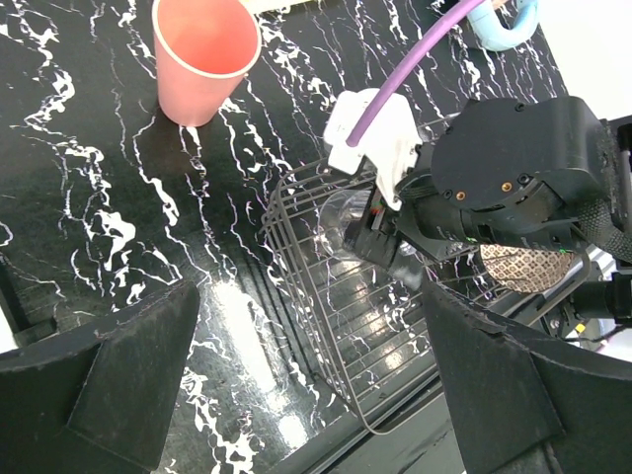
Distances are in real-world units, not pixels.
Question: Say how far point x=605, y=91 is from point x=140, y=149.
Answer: 86.5 cm.

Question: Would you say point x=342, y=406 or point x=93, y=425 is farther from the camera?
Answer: Point x=342, y=406.

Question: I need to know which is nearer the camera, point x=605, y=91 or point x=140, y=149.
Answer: Point x=140, y=149.

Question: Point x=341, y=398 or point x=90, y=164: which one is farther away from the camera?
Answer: Point x=341, y=398.

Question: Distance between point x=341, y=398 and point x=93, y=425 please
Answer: 39.1 cm.

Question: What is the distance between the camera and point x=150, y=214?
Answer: 38.9 cm.

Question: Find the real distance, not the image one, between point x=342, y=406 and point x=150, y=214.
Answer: 30.2 cm.

